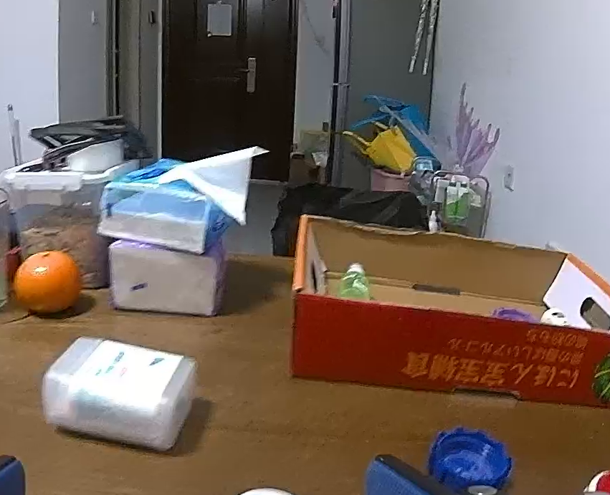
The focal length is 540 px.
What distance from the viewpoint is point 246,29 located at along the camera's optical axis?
14.648 ft

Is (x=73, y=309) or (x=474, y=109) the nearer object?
(x=73, y=309)

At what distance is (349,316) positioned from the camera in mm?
384

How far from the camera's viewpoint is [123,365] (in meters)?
0.31

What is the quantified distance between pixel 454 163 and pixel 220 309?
2.23 m

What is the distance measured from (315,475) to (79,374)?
0.515 ft

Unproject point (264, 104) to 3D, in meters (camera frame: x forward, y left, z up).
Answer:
(4.686, 0.322, 1.279)

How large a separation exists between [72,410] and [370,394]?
21.6 cm

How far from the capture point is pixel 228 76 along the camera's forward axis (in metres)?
4.59

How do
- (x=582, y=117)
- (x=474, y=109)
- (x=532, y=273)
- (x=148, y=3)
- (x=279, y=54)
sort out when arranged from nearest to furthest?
(x=532, y=273)
(x=582, y=117)
(x=474, y=109)
(x=148, y=3)
(x=279, y=54)

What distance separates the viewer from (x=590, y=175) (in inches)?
53.58

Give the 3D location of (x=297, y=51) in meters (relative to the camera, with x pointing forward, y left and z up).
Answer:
(4.553, 0.012, 1.744)

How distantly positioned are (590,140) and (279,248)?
3.187 ft

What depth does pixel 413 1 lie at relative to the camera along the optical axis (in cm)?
283.8

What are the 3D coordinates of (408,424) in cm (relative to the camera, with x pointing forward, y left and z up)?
(36.0, -7.7, -12.1)

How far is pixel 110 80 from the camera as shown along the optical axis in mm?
3374

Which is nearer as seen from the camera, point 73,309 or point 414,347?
point 414,347

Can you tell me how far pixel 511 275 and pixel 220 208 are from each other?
1.158 feet

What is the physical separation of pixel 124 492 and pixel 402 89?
3.02m

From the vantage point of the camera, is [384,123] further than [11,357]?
Yes

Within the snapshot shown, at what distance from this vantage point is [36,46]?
2.36 metres

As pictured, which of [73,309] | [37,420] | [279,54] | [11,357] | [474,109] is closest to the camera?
[37,420]

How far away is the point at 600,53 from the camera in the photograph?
50.23 inches
